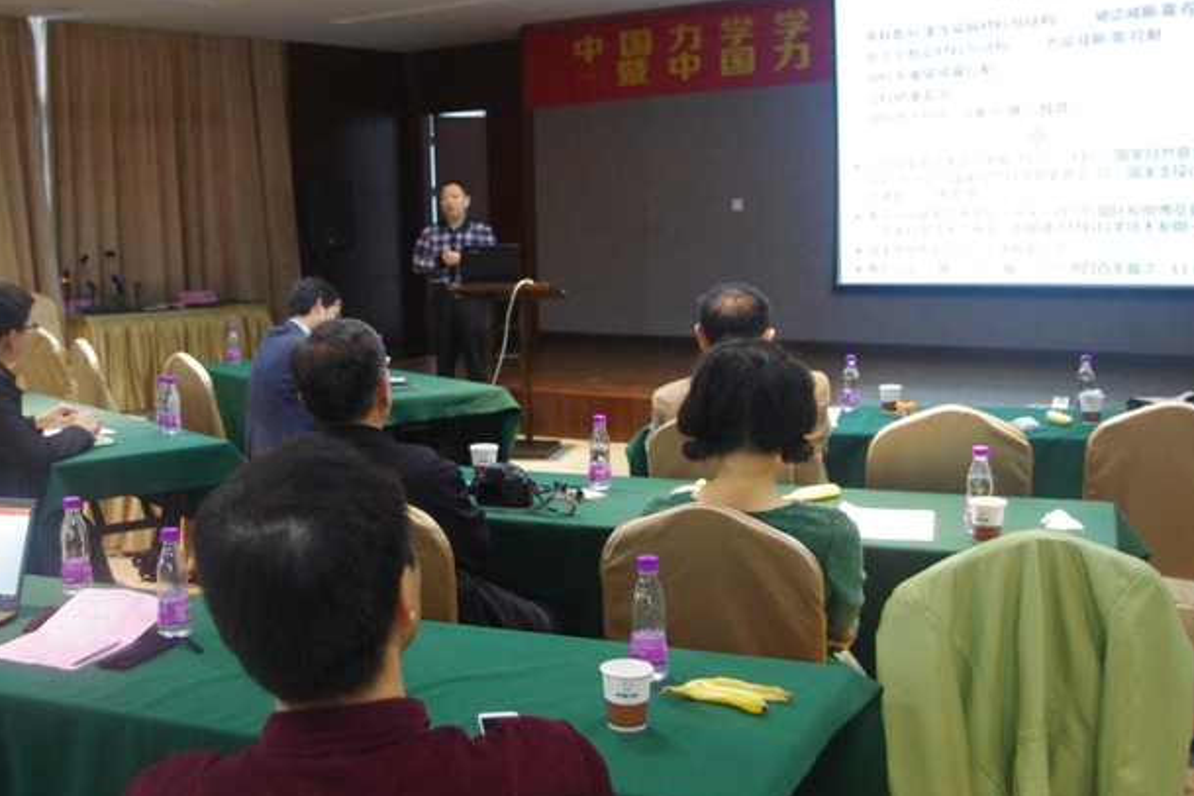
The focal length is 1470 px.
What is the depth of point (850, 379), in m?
5.20
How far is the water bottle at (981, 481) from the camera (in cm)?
332.9
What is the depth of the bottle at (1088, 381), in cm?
498.0
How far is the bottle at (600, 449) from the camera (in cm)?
387.7
